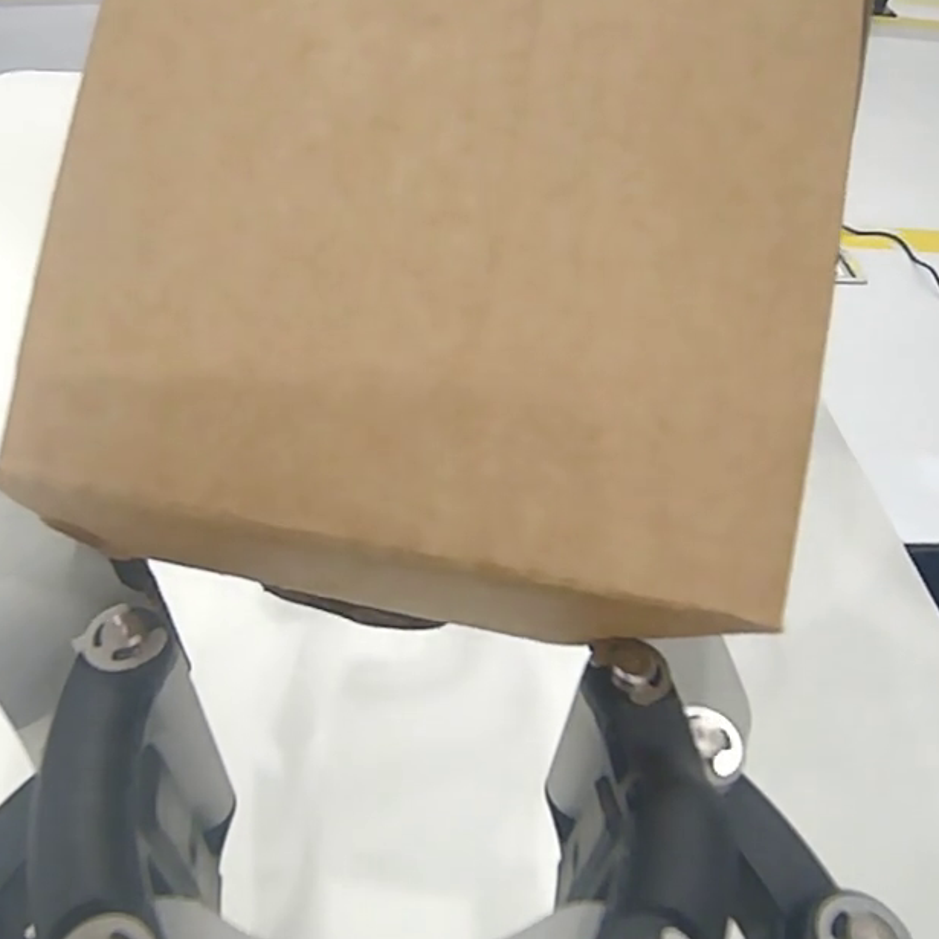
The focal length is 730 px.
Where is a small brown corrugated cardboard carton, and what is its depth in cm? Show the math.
Pixel: (435, 287)
Endpoints: (83, 85), (836, 246)
Apparent size = sqrt((836 - 83)**2 + (246 - 85)**2) = 770 px
Real size ~ 8.3 cm
Depth = focal length * real size / apparent size = 730 * 8.3 / 770 = 7.9 cm
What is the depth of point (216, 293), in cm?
7.5
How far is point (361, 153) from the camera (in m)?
0.077
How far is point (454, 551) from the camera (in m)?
0.075
